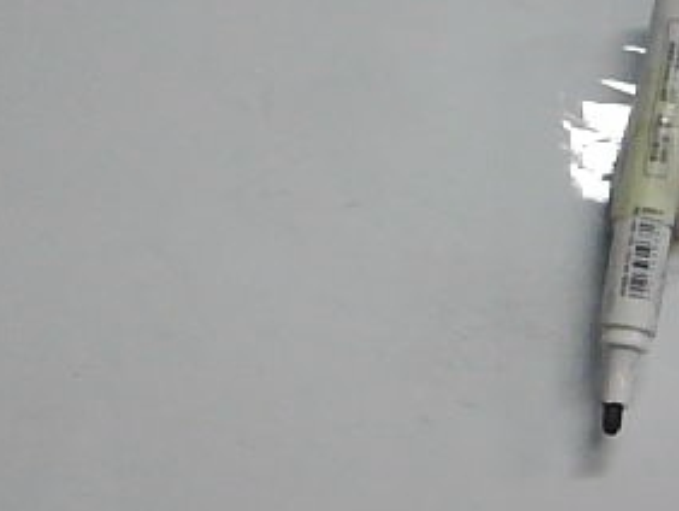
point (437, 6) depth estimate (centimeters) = 35.0
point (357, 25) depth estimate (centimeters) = 35.0
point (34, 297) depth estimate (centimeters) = 32.7
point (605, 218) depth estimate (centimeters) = 31.8
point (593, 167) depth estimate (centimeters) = 32.4
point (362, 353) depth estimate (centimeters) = 31.1
